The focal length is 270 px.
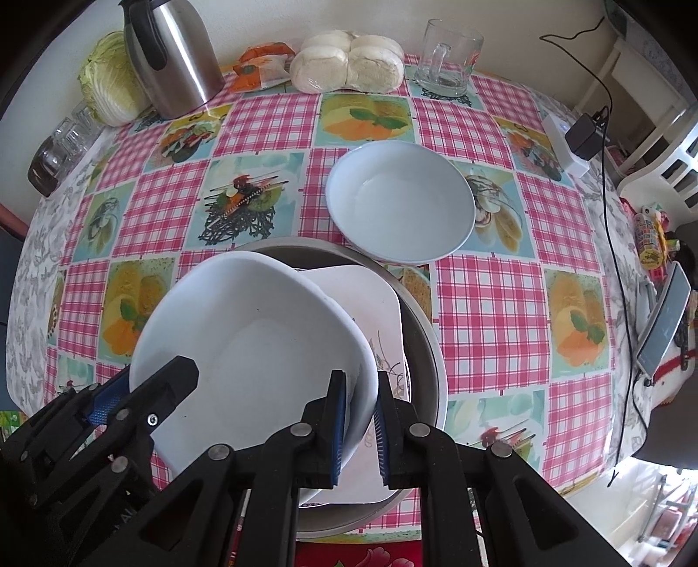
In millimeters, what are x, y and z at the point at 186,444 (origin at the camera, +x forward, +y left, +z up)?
(108, 89, -72)

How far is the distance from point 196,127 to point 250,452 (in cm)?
40.7

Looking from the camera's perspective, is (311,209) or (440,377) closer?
(440,377)

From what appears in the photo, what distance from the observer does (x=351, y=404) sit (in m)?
0.103

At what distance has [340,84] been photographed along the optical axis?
0.265 meters

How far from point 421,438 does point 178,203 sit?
0.318 metres

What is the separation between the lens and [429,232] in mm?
201

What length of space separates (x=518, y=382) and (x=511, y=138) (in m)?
0.319

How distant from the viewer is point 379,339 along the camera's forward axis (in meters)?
0.185

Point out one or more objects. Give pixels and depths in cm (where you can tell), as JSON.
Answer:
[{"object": "checked tablecloth", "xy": [488, 296], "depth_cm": 22.4}, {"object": "large white bowl", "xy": [257, 357], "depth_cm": 14.2}, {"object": "phone", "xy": [665, 327]}, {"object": "white square plate", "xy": [371, 296], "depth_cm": 18.5}, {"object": "glass mug", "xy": [449, 56]}, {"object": "metal pan", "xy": [427, 344], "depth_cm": 18.4}]

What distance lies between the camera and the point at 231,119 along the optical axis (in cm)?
26.8

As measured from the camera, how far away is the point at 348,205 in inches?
7.83

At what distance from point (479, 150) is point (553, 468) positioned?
377mm

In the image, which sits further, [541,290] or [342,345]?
[541,290]

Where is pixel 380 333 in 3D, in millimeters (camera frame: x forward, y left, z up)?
(184, -18, -18)

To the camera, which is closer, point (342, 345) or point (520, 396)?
point (342, 345)

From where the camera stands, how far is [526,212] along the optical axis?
24.6 centimetres

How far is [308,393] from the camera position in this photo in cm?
13.6
